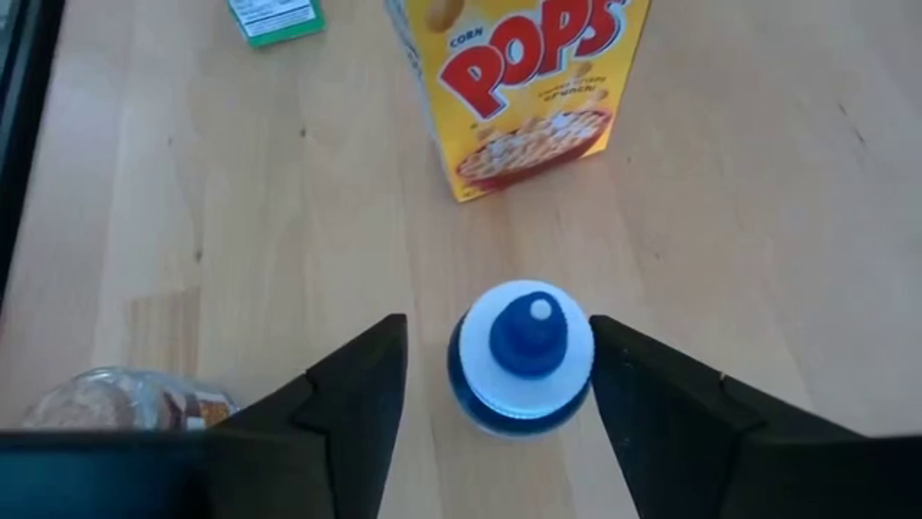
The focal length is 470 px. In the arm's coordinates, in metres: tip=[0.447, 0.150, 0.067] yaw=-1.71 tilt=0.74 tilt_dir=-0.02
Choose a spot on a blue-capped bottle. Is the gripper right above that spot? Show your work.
Blue-capped bottle: pixel (520, 346)
Going straight down, the gripper lands at: (504, 336)
Error right in the picture ~ 0.003 m
Error up in the picture ~ -0.007 m
Picture right, in the arm's axes = (cos(yaw), sin(yaw)) = (cos(-1.71), sin(-1.71)) = (-0.139, -0.990)
Picture up, in the arm's axes = (-sin(yaw), cos(yaw)) = (0.990, -0.139)
Move = error right * picture right + error up * picture up = 0.003 * (-0.139, -0.990) + (-0.007) * (0.990, -0.139) = (-0.007, -0.002) m
Goal = tip + move = (0.447, 0.150) + (-0.007, -0.002) = (0.440, 0.148) m
Distance to move = sqrt((-0.007)**2 + (-0.002)**2) = 0.007 m
Lined up (within 0.02 m)? 0.007 < 0.02, so yes
